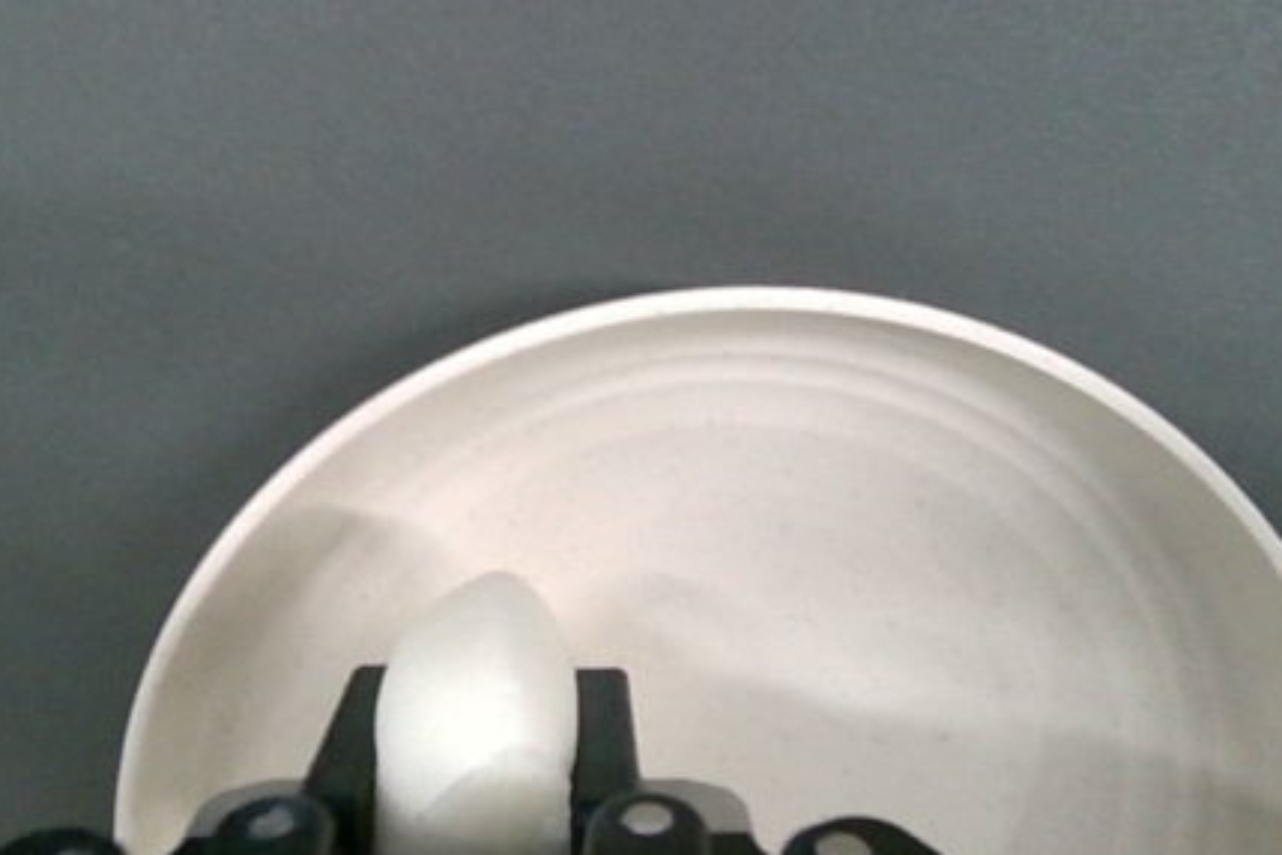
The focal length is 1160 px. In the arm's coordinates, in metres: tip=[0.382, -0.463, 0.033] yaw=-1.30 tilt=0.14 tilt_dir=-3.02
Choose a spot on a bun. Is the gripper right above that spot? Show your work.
Bun: at (470, 772)
Spot straight below the gripper: (492, 785)
Error right in the image: about 0.001 m
Error up in the image: about 0.025 m
Image right, in the arm's axes = (cos(yaw), sin(yaw)) = (cos(-1.30), sin(-1.30)) = (0.267, -0.964)
Image up, in the arm's axes = (-sin(yaw), cos(yaw)) = (0.964, 0.267)
Move = error right * image right + error up * image up = 0.001 * (0.267, -0.964) + 0.025 * (0.964, 0.267) = (0.024, 0.006) m
Goal = tip + move = (0.382, -0.463) + (0.024, 0.006) = (0.406, -0.457) m
Distance to move = sqrt(0.024^2 + 0.006^2) = 0.025 m
Lined up (within 0.02 m)? 0.025 >= 0.02, so no
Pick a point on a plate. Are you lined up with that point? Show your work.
Plate: at (942, 545)
Spot straight below the gripper: (492, 785)
Error right in the image: about 0.074 m
Error up in the image: about 0.020 m
Image right, in the arm's axes = (cos(yaw), sin(yaw)) = (cos(-1.30), sin(-1.30)) = (0.267, -0.964)
Image up, in the arm's axes = (-sin(yaw), cos(yaw)) = (0.964, 0.267)
Move = error right * image right + error up * image up = 0.074 * (0.267, -0.964) + 0.020 * (0.964, 0.267) = (0.039, -0.066) m
Goal = tip + move = (0.382, -0.463) + (0.039, -0.066) = (0.421, -0.529) m
Distance to move = sqrt(0.039^2 + (-0.066)^2) = 0.077 m
Lined up (within 0.02 m)? 0.077 >= 0.02, so no
